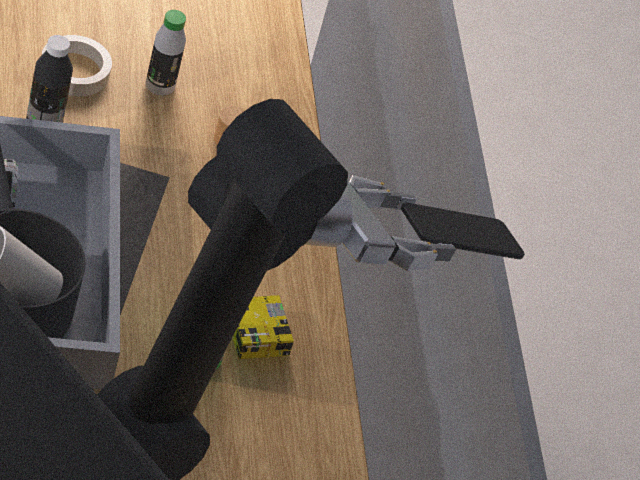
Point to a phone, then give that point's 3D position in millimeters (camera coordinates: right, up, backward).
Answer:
(462, 230), at (174, 12, -3277)

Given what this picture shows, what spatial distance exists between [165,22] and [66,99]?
0.588 ft

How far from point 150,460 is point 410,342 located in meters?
1.014

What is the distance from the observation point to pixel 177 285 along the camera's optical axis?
3.588 metres

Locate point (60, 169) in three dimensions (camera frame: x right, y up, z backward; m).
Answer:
(-0.355, 0.097, -3.685)

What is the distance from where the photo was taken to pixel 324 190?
2.923 meters

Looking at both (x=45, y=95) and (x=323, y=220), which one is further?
(x=45, y=95)

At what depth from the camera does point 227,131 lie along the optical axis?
2927mm

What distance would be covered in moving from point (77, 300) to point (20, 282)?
0.163 meters

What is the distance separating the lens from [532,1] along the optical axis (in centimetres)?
540.0

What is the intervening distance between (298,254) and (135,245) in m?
0.225

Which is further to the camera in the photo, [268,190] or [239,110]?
[239,110]

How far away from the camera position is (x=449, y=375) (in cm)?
355.3

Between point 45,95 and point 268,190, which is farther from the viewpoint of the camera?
point 45,95

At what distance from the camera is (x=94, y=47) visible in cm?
383.5

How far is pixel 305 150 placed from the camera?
2.895 meters

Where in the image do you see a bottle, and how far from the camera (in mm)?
(167,54), 3774 mm

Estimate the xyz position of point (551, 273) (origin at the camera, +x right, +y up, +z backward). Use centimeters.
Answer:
(42.0, -6.1, -488.7)

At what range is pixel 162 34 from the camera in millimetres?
3761
